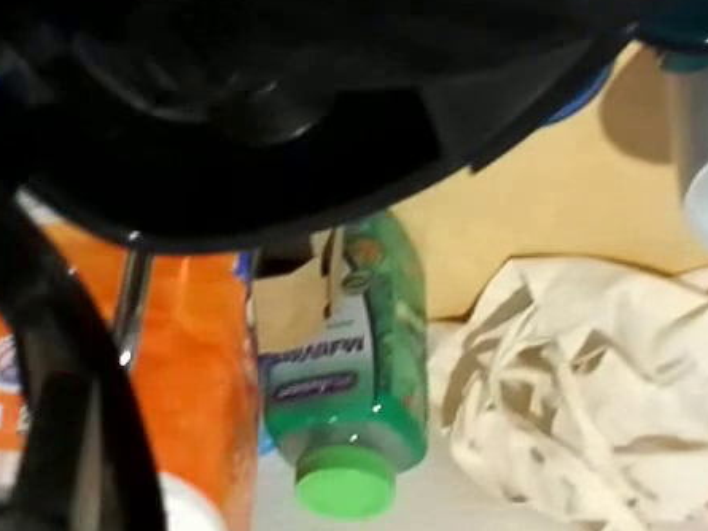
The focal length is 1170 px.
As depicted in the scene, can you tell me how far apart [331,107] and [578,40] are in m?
0.066

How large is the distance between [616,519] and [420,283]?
0.755 feet

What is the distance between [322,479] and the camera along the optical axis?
2.242ft

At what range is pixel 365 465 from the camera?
2.242ft

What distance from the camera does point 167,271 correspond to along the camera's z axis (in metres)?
0.577

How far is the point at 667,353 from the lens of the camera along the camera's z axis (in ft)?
2.679

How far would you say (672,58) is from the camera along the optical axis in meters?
0.618

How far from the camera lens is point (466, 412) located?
0.862m

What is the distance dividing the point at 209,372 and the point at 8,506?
446 millimetres

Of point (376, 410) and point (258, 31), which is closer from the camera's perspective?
point (258, 31)

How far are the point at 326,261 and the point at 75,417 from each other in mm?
594

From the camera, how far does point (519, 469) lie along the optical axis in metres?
0.870

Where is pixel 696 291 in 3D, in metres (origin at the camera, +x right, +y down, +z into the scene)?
(0.222, 0.018, 0.810)

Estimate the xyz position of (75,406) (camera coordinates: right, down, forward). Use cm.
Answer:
(-3.4, 1.7, 14.0)

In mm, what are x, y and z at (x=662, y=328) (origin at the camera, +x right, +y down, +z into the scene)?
(201, 42, 812)

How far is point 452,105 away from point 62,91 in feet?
0.333

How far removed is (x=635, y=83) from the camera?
0.695m

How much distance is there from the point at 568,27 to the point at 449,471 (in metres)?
0.667

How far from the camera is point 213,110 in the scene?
0.997 feet
